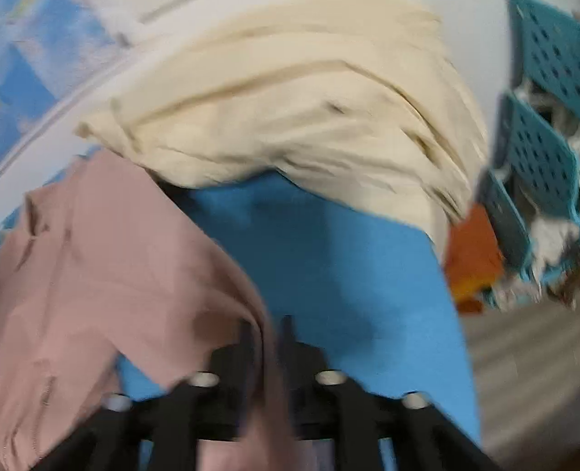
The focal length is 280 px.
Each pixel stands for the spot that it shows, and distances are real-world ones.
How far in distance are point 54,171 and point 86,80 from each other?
203mm

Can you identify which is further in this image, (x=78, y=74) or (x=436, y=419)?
(x=78, y=74)

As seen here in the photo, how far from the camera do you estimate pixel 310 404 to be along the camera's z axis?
2.61 inches

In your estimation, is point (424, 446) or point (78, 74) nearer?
point (424, 446)

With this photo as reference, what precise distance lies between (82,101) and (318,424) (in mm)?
460

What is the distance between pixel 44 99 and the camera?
263 millimetres

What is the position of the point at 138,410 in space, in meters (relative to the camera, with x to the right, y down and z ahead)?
(-0.040, 0.047, 0.057)

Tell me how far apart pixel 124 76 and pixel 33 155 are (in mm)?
239

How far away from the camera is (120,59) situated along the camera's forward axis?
10.61 inches

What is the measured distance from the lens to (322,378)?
0.072 meters

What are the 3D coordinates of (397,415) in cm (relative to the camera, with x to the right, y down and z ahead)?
(3.0, 4.7, 6.1)

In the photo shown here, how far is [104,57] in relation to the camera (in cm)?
25.8

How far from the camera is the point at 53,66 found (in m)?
0.231

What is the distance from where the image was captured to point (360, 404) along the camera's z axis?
0.062 meters

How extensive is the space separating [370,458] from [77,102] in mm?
479

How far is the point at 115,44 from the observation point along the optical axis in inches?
9.83

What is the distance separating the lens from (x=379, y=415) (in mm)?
62

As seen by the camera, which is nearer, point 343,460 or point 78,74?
point 343,460

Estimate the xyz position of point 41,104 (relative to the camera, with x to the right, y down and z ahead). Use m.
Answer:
(-0.363, -0.212, 0.266)

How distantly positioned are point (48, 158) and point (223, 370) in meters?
0.516

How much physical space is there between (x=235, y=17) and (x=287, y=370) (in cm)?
26.1
